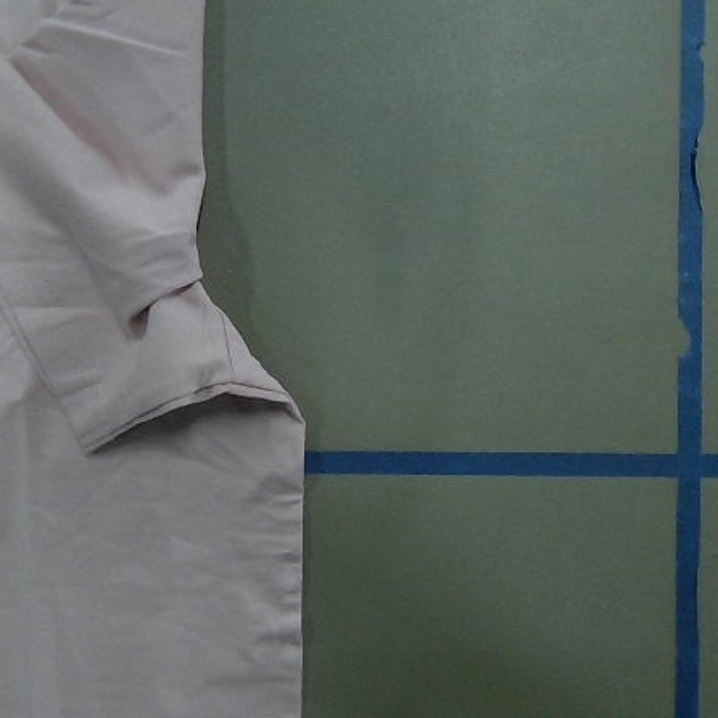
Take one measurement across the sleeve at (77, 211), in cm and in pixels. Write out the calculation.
Actual span ≈ 18.1 cm
Endpoints: (44, 18), (117, 434)
Span in the image = √((117 − 44)² + (434 − 18)²) = 422 px
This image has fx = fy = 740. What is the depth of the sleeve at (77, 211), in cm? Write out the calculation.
Distance = focal length × actual span ÷ span in the image = 740 × 18.1 ÷ 422 = 31.7 cm
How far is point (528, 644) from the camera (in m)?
0.31
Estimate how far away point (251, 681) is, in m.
0.31
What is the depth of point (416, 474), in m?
0.31
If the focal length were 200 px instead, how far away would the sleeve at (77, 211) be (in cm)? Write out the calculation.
Distance = focal length × actual span ÷ span in the image = 200 × 18.1 ÷ 422 = 8.6 cm
